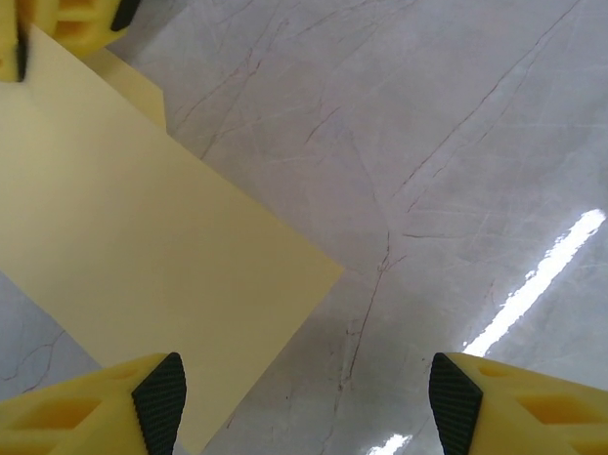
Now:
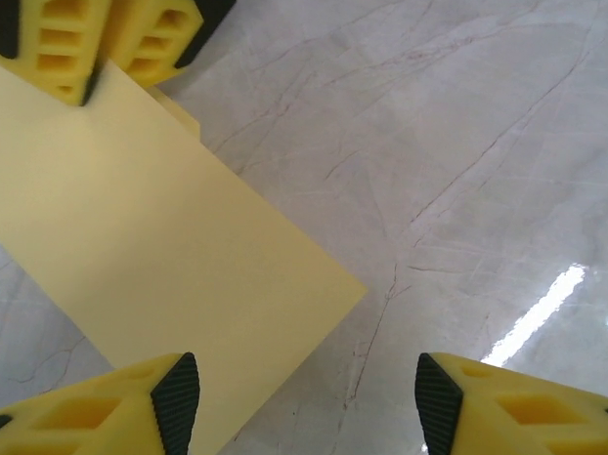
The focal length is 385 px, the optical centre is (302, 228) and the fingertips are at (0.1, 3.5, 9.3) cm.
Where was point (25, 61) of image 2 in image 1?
out of view
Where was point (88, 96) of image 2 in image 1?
[23, 69]
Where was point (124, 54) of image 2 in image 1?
[45, 16]
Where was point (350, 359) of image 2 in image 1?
[343, 338]
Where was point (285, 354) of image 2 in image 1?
[265, 341]
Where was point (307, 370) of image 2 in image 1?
[297, 353]
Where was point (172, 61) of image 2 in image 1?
[106, 22]
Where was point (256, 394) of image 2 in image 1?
[239, 384]
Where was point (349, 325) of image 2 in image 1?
[340, 302]
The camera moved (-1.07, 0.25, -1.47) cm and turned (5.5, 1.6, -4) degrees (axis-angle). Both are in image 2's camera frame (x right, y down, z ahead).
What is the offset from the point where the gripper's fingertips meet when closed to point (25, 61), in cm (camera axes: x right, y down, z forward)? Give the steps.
Same point in image 1: out of view, so can't triangulate
Depth by eye ≈ 10.8 cm
Right of the camera ≈ -7.9 cm
Down from the camera ≈ -4.8 cm
From the fingertips = (right, down, depth) − fingertips = (-7.9, -4.8, 10.8) − (0.1, 3.5, 9.3) = (-8.0, -8.3, 1.5) cm
Would the fingertips close on that exact spot? no
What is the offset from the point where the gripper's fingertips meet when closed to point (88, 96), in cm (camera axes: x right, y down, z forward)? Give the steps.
Same point in image 1: (23, 69)
Lens distortion: small
Without the rotation = (23, 69) rotated by (-5.5, -1.6, 4) degrees = (27, 89)
Disparity in x = 27 − 88 = -61 px
Pixels from centre = 27 − 302 = -275 px
Depth = (focal length × move right − pixels from centre × move ahead) / disparity = (385 × (-1.07) − (-275) × (-1.47)) / (-61) = (-411.95 − 404.25) / (-61) = -816.2 / (-61) = 13.4 cm
Right of the camera = (x − centre x) × depth / focal length = (88 − 302) × 13.4 / 385 = -7.4 cm
Down from the camera = (y − centre y) × depth / focal length = (96 − 228) × 13.4 / 385 = -4.6 cm
From the fingertips = (right, down, depth) − fingertips = (-7.4, -4.6, 13.4) − (0.1, 3.5, 9.3) = (-7.5, -8.1, 4.1) cm
Would the fingertips close on that exact spot? no
